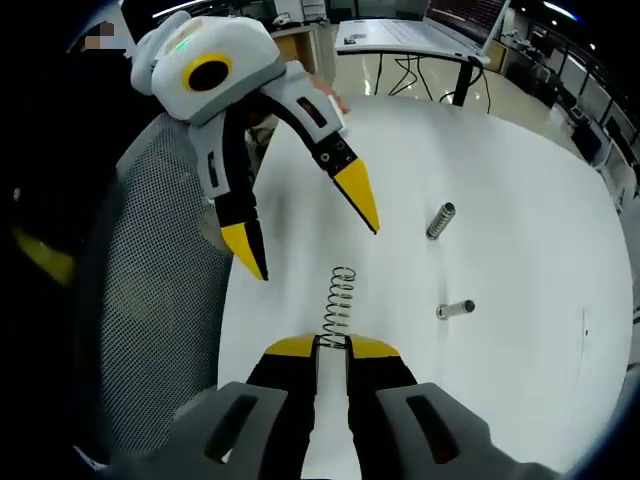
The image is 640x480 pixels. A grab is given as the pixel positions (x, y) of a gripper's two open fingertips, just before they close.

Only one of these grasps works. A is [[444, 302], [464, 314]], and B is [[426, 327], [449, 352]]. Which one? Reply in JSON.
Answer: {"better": "A", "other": "misses"}

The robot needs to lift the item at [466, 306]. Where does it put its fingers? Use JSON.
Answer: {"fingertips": [[451, 293], [456, 327]]}

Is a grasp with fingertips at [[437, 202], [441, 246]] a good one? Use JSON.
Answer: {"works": true}

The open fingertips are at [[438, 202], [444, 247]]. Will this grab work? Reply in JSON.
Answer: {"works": true}

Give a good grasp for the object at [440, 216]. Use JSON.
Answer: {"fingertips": [[425, 213], [452, 234]]}

